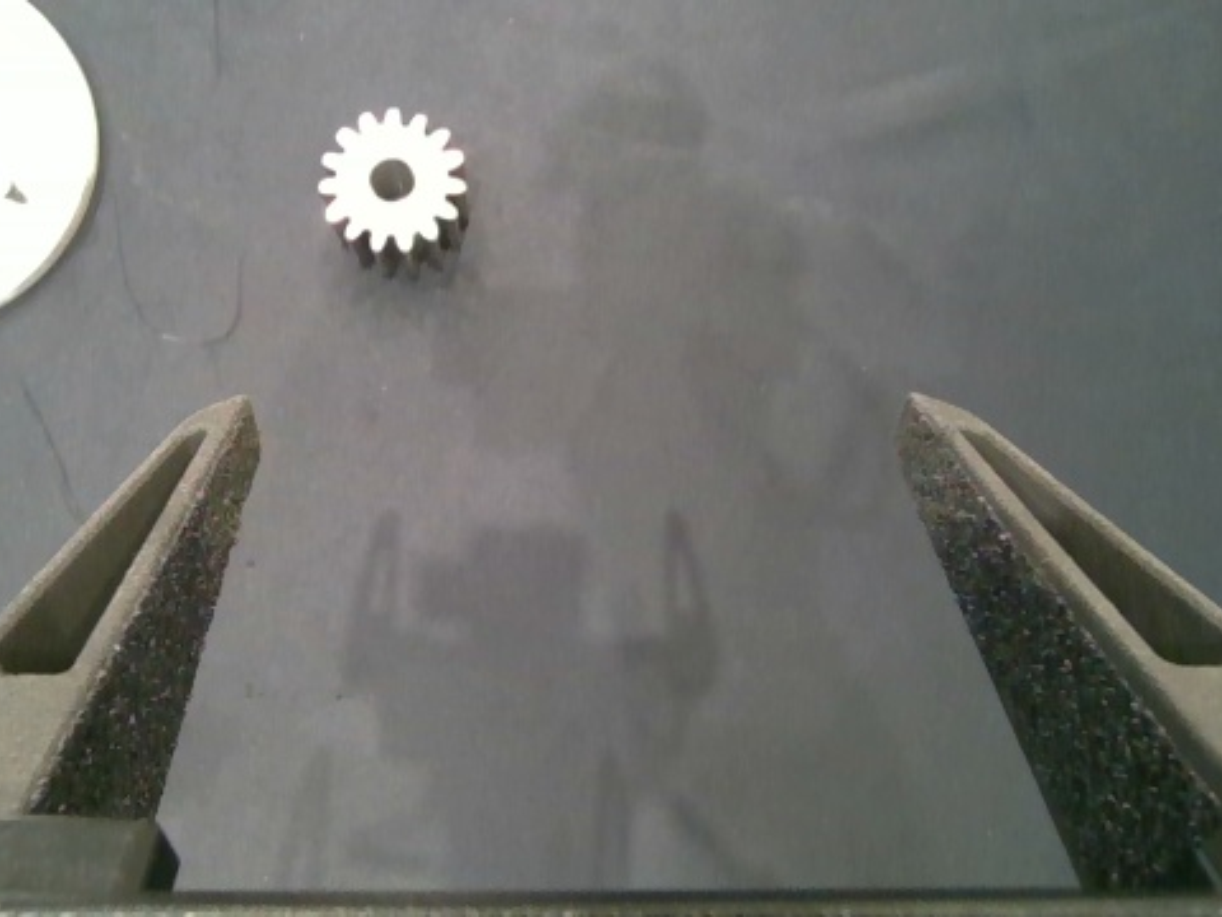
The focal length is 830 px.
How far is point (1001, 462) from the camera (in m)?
0.11
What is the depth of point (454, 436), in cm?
30.3
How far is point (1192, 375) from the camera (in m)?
0.30
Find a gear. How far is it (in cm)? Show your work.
Pixel: (395, 187)
Opposite edges: (393, 108), (393, 273)
Span in the image = 273 - 108 = 165 px
Actual span ~ 5.6 cm
Depth = focal length * actual span / span in the image = 830 * 5.6 / 165 = 28.2 cm
